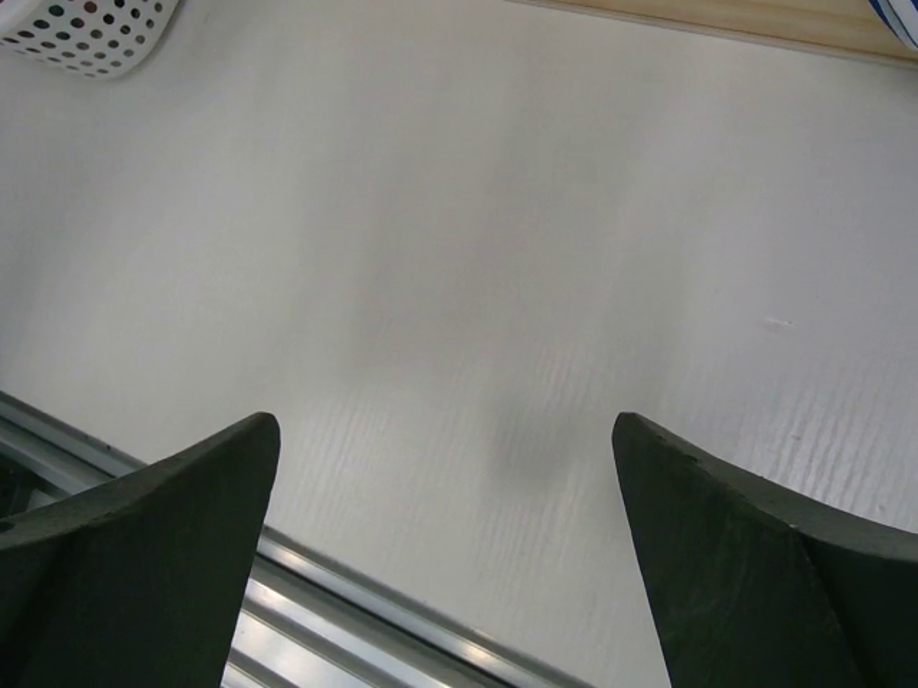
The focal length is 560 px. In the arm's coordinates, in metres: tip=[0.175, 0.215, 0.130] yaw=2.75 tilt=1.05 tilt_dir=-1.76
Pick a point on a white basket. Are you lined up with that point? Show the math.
White basket: pixel (96, 39)
Where the gripper would land if lowered straight down: (535, 427)
Error right in the image ≈ -0.242 m
Error up in the image ≈ 0.222 m
Image right, in the arm's axes = (cos(yaw), sin(yaw)) = (cos(2.75), sin(2.75)) = (-0.924, 0.382)
Image up, in the arm's axes = (-sin(yaw), cos(yaw)) = (-0.382, -0.924)
Move = error right × image right + error up × image up = -0.242 × (-0.924, 0.382) + 0.222 × (-0.382, -0.924) = (0.139, -0.298) m
New position = tip + move = (0.175, 0.215) + (0.139, -0.298) = (0.314, -0.083) m
Length of the move = √(0.139² + (-0.298)²) = 0.329 m
Lined up (within 0.02 m)? 0.329 ≥ 0.02, so no
